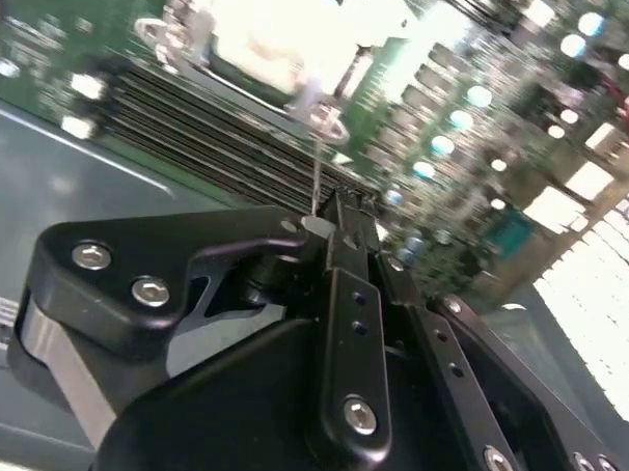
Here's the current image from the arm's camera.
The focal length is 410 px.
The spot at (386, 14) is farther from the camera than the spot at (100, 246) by 9.6 centimeters.
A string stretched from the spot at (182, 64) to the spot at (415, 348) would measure 15.7 centimeters.
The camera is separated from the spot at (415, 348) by 9.0 centimeters.
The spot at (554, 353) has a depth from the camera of 17.4 centimeters.
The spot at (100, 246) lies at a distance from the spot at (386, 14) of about 15.1 centimeters.
